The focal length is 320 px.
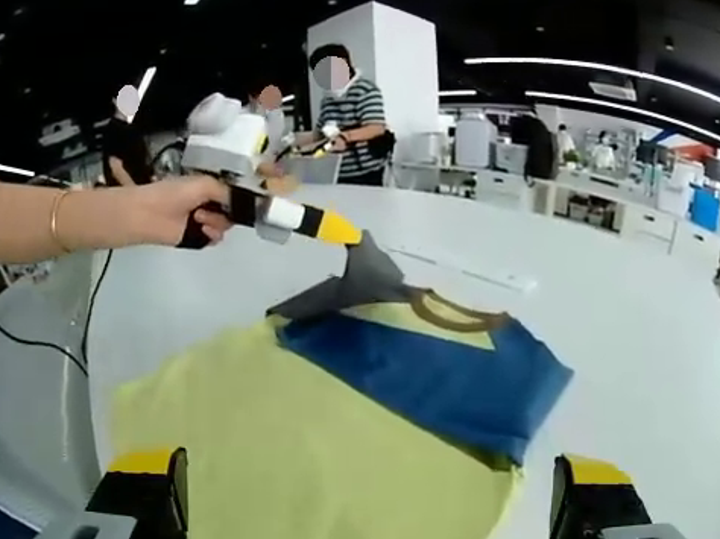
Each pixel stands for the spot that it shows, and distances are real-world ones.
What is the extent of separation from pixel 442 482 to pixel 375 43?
3112 millimetres

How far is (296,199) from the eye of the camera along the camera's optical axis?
1.249m

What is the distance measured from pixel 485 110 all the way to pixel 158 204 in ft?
19.527

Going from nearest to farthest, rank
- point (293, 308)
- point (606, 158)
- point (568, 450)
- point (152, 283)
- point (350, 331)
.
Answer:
point (568, 450)
point (350, 331)
point (293, 308)
point (152, 283)
point (606, 158)

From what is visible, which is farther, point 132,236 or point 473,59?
point 473,59

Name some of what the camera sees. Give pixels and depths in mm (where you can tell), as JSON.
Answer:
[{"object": "brown collar", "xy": [448, 310], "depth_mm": 403}, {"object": "desk", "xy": [655, 368]}, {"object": "shirt", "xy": [321, 444], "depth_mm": 226}]

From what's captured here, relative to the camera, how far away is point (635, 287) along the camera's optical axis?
43.0 cm

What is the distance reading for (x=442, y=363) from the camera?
306 millimetres

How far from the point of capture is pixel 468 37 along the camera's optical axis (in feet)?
11.471

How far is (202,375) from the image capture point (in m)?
0.307

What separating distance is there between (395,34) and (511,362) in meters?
3.226

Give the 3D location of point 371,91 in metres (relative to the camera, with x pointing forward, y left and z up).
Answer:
(1.555, -0.058, 0.970)

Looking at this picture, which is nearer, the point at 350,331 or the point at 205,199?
the point at 205,199

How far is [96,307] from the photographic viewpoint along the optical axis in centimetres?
48.2

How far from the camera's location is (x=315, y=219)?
0.276m

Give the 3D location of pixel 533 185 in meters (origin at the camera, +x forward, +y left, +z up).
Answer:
(2.099, -1.285, 0.654)

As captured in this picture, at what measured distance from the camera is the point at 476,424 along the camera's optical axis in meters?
0.226

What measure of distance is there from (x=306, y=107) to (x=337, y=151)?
183.8 centimetres
